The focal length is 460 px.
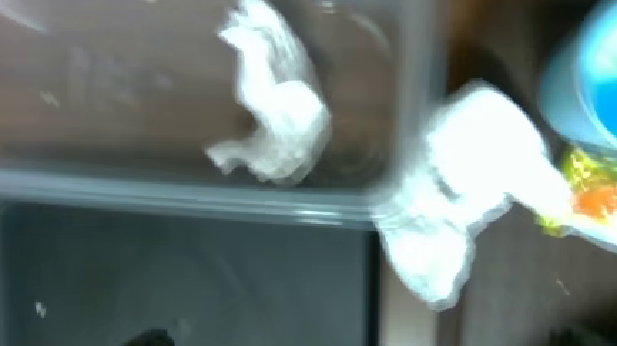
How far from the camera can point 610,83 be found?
0.226m

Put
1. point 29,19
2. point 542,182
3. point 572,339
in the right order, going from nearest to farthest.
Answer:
1. point 572,339
2. point 542,182
3. point 29,19

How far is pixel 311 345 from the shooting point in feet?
0.999

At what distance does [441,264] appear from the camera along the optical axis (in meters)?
0.264

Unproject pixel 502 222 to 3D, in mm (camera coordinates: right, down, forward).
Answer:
(124, 32, 283)

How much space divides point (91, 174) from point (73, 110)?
0.144 feet

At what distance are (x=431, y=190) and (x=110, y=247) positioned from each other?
213mm

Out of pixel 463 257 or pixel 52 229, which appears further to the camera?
pixel 52 229

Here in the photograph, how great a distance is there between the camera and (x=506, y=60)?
0.918 ft

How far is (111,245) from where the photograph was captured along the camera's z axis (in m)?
0.319

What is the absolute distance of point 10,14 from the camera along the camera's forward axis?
12.55 inches

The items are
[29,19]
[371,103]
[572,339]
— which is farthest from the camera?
[29,19]

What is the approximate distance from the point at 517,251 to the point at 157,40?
0.872ft

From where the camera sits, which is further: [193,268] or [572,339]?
[193,268]

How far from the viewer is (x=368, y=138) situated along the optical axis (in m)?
0.293

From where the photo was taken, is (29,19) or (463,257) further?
(29,19)

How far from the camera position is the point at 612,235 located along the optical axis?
254mm

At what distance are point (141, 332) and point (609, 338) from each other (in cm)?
31.0

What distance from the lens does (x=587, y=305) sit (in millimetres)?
278

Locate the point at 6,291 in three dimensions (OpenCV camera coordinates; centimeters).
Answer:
(-20.2, 8.0, 33.0)

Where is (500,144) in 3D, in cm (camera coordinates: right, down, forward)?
(10.1, -1.5, 23.5)

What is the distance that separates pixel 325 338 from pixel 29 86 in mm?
252

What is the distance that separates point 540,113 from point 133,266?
28.2 cm
